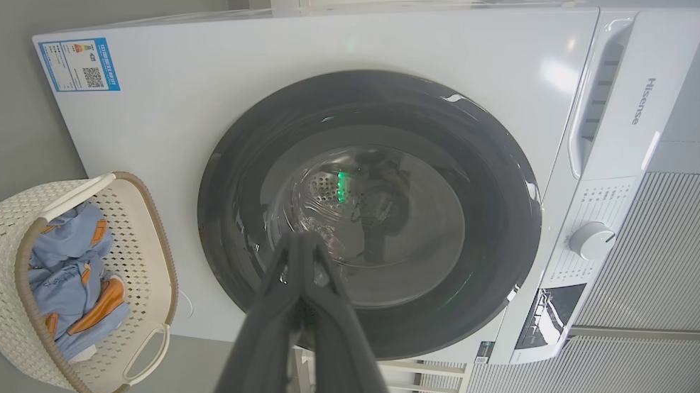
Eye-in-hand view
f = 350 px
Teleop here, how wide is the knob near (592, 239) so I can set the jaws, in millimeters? Just about 54mm.
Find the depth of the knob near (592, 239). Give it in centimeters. I'd say 45.7cm.
